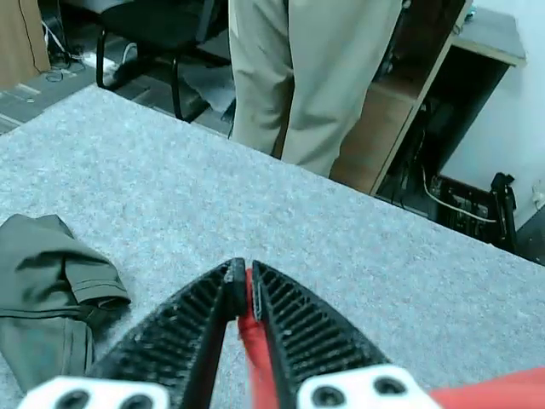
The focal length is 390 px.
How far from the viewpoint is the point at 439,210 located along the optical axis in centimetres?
165.2

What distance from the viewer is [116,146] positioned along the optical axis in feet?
1.945

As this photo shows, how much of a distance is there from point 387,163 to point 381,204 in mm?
668

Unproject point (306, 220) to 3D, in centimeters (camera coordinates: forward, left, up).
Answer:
(52.1, -6.1, -2.8)

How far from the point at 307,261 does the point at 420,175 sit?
1.511 meters

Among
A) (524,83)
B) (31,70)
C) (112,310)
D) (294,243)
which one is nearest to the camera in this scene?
(112,310)

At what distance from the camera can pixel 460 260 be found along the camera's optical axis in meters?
0.497

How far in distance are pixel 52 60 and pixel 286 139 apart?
2.086 metres

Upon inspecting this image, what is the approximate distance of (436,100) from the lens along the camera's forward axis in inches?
60.30

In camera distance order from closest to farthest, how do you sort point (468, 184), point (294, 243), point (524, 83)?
point (294, 243)
point (524, 83)
point (468, 184)

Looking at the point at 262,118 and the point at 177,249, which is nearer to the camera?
the point at 177,249

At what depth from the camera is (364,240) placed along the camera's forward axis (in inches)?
19.88

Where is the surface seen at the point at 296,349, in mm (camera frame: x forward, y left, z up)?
(89, -8, -34)

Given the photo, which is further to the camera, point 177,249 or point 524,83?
point 524,83

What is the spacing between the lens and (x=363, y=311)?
16.88 inches

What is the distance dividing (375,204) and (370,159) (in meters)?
0.656

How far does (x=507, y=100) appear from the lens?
136.5cm

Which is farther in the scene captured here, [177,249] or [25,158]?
[25,158]

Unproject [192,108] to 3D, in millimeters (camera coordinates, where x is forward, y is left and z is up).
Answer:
(2159, 385, 507)

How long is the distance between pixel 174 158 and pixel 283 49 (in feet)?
1.074

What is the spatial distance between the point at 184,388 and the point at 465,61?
1589 mm

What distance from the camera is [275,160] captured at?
60.9 cm

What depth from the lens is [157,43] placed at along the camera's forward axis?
176.4 cm
